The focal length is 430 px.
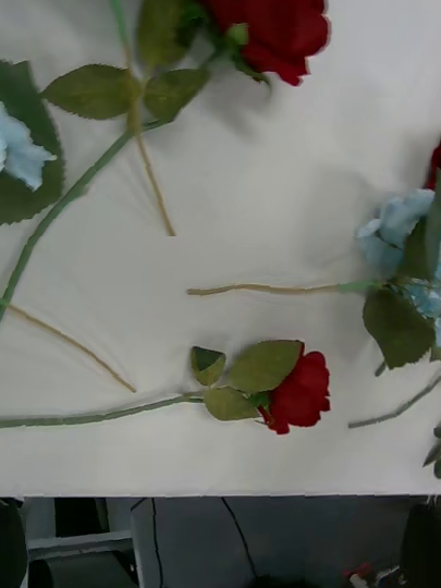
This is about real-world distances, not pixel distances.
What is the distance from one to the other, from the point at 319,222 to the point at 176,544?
63.72 inches

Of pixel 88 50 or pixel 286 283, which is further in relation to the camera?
pixel 286 283

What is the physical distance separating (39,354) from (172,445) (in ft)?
0.56

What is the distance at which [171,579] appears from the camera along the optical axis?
5.480 ft

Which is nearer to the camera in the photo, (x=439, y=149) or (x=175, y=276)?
(x=175, y=276)

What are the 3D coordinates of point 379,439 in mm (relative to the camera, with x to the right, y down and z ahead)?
(232, 213, 619)

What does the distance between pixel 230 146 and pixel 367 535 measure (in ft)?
8.65

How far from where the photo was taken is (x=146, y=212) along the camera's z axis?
32.5cm

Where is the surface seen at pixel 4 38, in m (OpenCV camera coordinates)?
(-0.124, -0.147, 0.246)

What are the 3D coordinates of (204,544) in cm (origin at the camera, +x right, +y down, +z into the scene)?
(-6.7, 102.4, 169.7)

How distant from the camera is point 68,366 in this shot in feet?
1.10

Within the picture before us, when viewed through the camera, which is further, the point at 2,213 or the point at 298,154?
the point at 298,154

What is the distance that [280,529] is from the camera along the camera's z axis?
1.91 metres

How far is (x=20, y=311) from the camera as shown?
0.993ft

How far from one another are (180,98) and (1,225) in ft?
0.47

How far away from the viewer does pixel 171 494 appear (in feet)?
1.45

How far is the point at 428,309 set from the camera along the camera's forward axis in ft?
1.44

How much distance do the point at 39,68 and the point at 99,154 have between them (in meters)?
0.06

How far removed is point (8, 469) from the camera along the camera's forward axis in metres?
0.34

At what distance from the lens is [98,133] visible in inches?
11.36

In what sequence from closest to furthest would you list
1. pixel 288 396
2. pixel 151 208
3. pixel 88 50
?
1. pixel 88 50
2. pixel 151 208
3. pixel 288 396

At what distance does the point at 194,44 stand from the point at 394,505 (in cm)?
272.0

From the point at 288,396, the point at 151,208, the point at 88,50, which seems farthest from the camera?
the point at 288,396
